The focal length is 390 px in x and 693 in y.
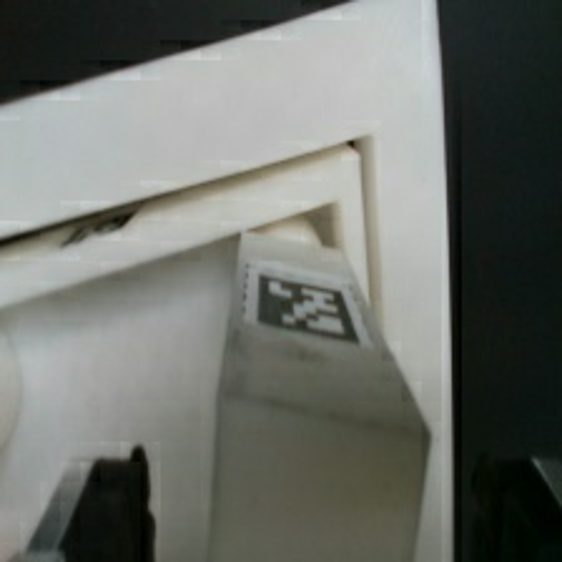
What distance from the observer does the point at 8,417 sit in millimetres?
147

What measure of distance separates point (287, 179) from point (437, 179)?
0.144 ft

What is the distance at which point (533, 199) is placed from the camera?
147mm

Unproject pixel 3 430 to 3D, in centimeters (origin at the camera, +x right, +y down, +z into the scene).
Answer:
(-10.4, 3.2, 14.7)

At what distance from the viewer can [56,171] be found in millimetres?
111

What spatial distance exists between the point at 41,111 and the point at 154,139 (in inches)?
1.19

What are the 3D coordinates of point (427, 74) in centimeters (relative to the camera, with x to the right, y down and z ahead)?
(4.0, -3.2, 11.2)

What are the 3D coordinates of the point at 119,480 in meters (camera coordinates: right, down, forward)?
(-0.031, 0.022, 0.075)

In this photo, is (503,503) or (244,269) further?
(244,269)

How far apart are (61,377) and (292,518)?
11.7cm

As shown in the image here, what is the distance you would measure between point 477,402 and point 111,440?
0.471ft

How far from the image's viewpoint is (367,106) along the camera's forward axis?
0.367 feet

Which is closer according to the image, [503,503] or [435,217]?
[503,503]

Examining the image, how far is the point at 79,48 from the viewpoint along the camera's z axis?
0.131m

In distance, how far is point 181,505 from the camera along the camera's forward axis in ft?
0.518

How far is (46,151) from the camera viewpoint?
110mm

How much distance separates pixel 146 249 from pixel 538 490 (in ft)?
0.329

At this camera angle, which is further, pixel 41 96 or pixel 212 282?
pixel 212 282

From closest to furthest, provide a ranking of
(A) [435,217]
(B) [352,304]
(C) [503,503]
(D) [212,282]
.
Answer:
(C) [503,503] → (B) [352,304] → (A) [435,217] → (D) [212,282]

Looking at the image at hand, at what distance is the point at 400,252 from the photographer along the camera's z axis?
11.8 cm

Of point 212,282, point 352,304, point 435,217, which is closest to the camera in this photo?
point 352,304

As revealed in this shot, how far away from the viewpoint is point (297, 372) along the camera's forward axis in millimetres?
72

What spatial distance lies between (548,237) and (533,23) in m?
0.045
